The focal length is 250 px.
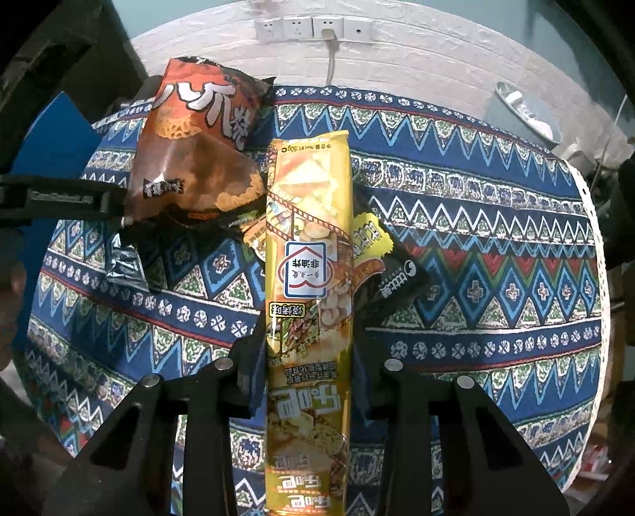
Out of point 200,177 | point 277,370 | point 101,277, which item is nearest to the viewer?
point 277,370

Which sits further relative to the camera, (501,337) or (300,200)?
(501,337)

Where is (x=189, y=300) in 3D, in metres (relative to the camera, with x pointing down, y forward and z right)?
(0.029, 0.151, -0.088)

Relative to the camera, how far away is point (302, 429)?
0.281 ft

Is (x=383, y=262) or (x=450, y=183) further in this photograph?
(x=450, y=183)

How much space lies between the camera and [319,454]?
0.08 meters

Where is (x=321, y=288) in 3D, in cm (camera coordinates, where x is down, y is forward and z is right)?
(1.2, 10.0, 0.2)

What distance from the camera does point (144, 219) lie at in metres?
0.11

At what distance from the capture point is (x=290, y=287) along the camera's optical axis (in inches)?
3.92

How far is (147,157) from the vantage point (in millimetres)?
106

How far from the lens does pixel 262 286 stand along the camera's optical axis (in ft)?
0.51

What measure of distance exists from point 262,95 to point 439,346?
0.788 feet

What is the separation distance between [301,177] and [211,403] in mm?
98

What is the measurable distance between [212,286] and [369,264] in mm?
103

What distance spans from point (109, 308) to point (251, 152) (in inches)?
6.97

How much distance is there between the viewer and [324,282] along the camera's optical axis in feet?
0.33

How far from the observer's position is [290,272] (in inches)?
3.97
